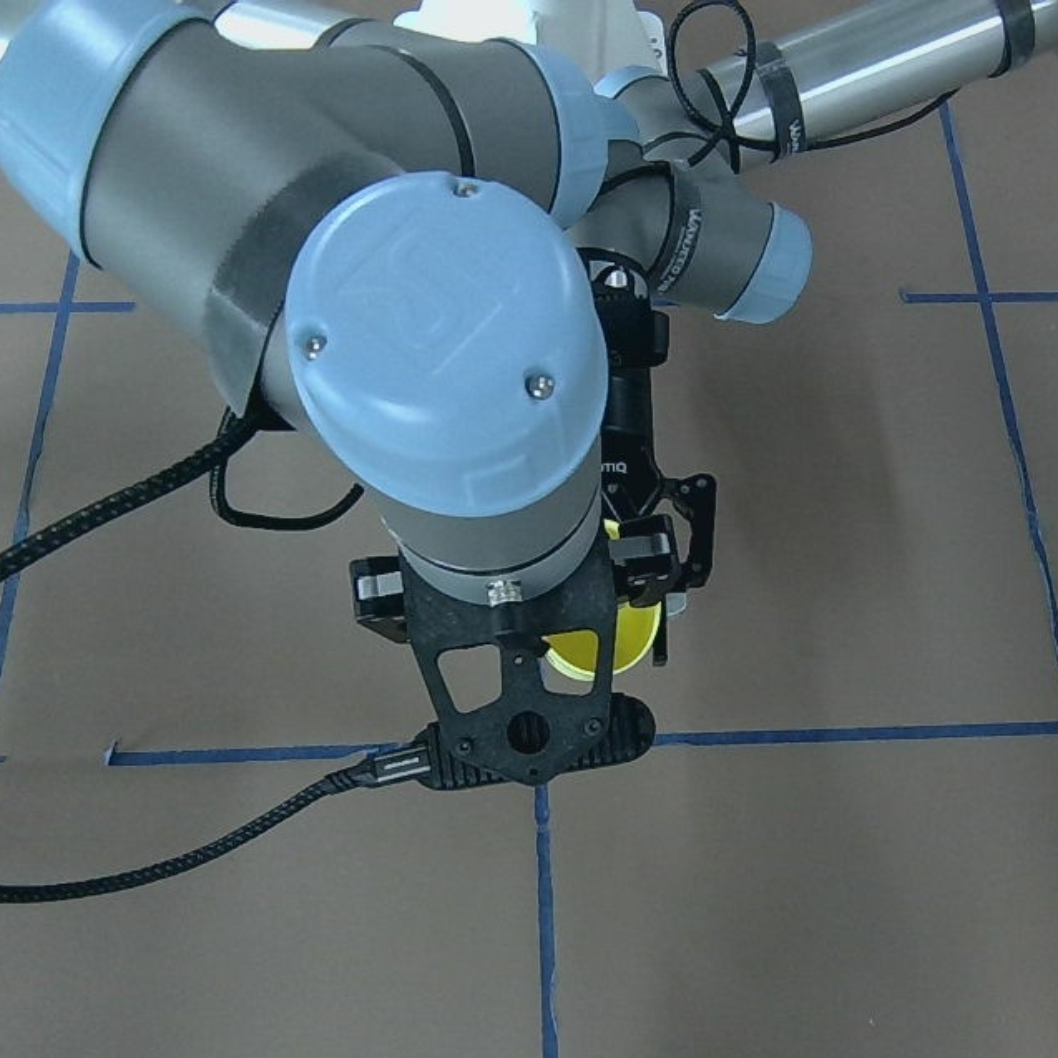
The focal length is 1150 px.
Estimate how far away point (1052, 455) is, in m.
0.961
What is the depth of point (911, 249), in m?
1.038
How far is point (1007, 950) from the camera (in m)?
0.786
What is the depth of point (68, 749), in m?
0.817
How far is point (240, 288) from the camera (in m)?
0.296
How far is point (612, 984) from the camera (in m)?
0.770
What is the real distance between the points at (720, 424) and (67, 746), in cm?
55.9
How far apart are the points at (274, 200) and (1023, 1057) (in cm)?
70.9
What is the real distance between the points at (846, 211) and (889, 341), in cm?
14.6
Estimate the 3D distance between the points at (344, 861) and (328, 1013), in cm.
10.0
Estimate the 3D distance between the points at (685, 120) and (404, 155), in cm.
46.6
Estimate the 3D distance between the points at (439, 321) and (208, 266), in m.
0.077
